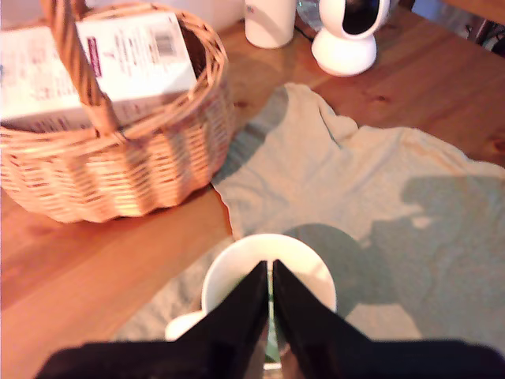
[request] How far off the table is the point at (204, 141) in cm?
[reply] Approximately 7.6 cm.
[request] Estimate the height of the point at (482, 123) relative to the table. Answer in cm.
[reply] Approximately 0.0 cm.
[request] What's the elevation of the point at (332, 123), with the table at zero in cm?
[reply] Approximately 2.0 cm.
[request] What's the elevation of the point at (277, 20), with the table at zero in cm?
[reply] Approximately 3.7 cm.
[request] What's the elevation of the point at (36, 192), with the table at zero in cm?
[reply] Approximately 6.9 cm.
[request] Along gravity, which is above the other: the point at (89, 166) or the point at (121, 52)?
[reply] The point at (121, 52).
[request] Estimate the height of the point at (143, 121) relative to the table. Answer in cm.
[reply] Approximately 11.4 cm.
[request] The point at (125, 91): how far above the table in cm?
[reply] Approximately 11.5 cm.
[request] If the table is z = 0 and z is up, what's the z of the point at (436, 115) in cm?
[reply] Approximately 0.0 cm.
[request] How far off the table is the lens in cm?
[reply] Approximately 29.1 cm.
